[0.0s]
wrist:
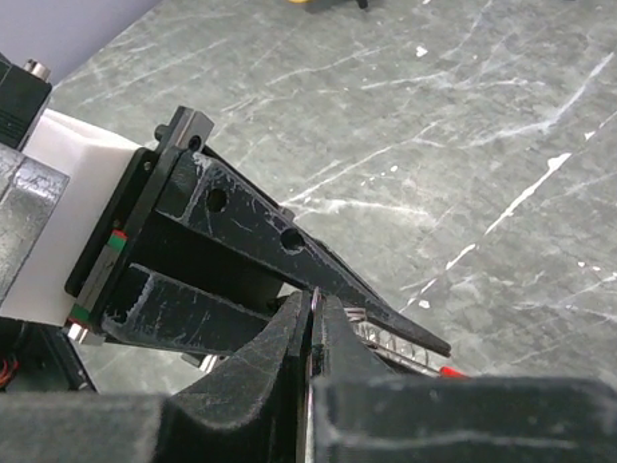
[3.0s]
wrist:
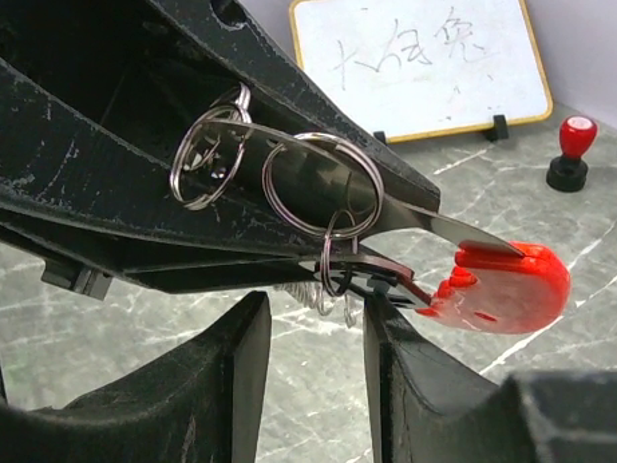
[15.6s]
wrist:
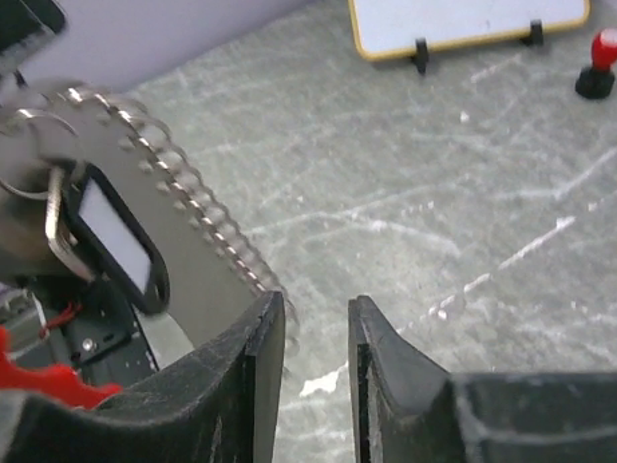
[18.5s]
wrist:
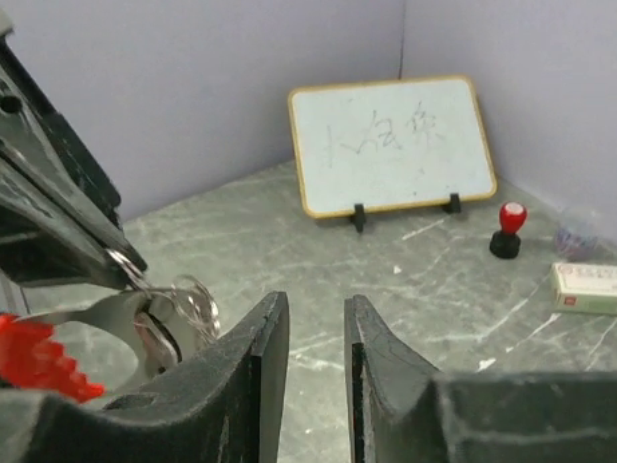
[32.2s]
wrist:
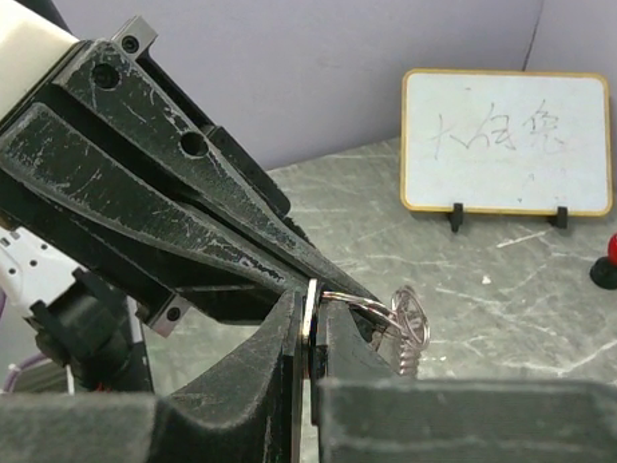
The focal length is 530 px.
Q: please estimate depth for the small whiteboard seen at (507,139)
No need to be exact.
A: approximately 75 centimeters
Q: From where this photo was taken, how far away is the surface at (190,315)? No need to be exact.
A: approximately 67 centimeters
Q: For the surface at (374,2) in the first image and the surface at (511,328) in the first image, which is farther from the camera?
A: the surface at (374,2) in the first image
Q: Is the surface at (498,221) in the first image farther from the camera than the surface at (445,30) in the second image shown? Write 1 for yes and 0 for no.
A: 0
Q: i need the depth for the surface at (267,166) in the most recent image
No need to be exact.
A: approximately 88 centimeters
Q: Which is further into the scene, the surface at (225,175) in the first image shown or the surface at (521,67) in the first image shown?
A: the surface at (521,67) in the first image shown
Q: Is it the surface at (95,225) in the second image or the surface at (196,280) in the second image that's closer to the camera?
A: the surface at (95,225) in the second image
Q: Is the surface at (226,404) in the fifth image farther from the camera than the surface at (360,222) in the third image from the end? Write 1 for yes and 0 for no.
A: 0
